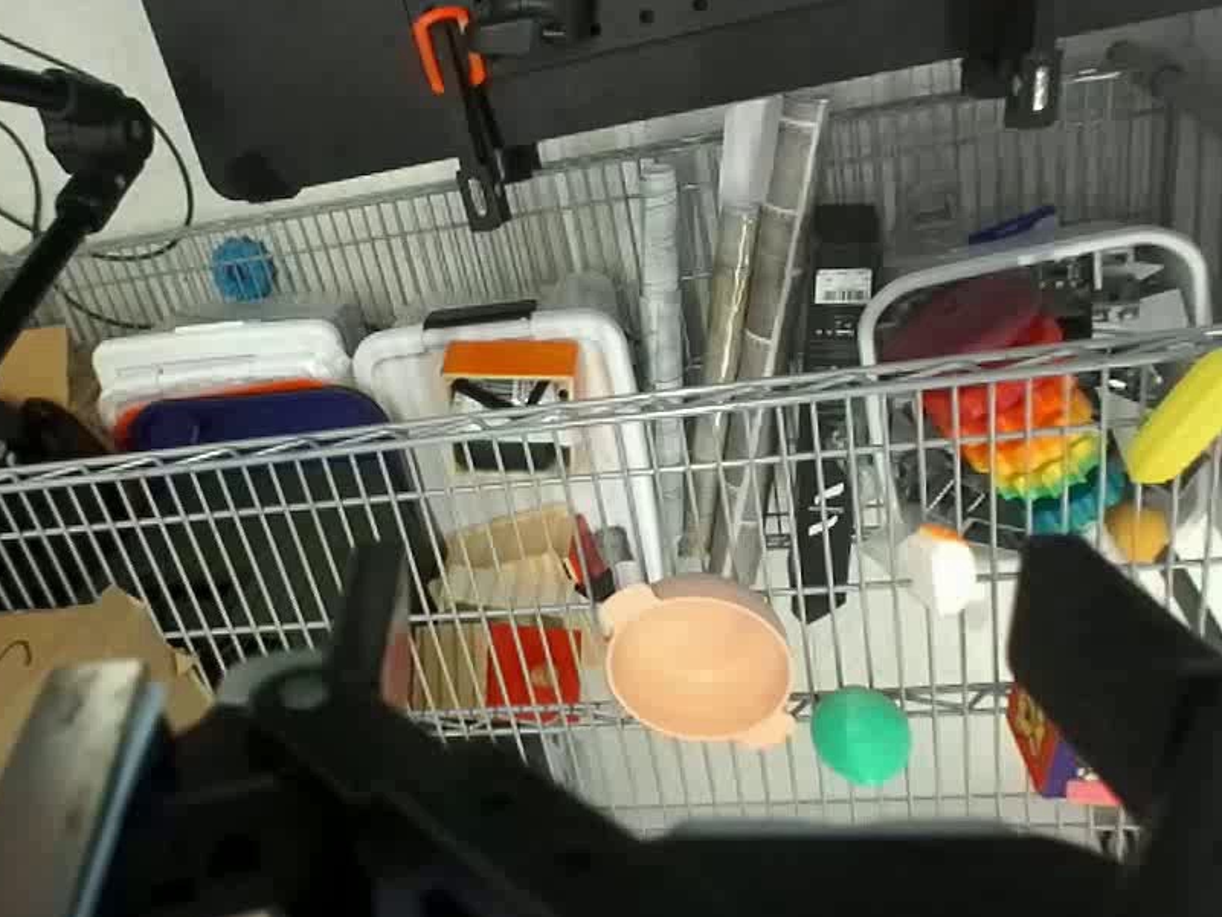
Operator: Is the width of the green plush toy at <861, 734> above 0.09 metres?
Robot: No
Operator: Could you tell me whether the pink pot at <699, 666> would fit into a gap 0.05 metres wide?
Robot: No
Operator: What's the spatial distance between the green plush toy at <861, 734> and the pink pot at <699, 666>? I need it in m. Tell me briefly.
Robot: Looks like 0.130 metres.
